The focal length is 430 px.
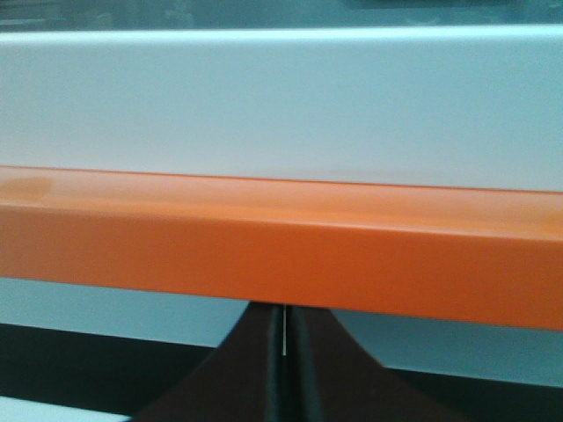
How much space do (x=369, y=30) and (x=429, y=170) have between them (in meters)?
0.038

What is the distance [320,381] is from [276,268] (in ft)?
0.108

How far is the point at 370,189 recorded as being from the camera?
0.113 m

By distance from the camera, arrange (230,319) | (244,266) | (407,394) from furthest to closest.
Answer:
(230,319), (244,266), (407,394)

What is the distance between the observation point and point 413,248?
92mm

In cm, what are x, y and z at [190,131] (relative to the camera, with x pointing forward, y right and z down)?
(12.0, -2.5, -1.8)

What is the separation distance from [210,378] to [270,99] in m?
0.068

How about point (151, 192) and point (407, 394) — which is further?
point (151, 192)

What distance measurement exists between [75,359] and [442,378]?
0.528 ft

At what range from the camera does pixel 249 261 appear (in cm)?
10.0

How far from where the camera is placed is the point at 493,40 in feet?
0.310

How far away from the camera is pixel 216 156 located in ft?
0.398

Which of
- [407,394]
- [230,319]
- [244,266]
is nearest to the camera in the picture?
[407,394]

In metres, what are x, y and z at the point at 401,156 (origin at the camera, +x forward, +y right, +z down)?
(0.110, 0.031, -0.010)

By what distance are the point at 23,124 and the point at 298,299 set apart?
96mm

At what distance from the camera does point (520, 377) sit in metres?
0.167

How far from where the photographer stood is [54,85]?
0.122 metres

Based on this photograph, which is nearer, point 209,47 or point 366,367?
point 366,367

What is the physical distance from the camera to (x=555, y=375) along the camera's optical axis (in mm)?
161

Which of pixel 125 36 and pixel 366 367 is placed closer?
pixel 366 367

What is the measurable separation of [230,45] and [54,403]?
0.615 ft

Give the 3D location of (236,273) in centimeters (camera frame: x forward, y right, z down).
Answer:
(10.2, -1.0, 1.8)

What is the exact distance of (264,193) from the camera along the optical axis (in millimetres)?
111
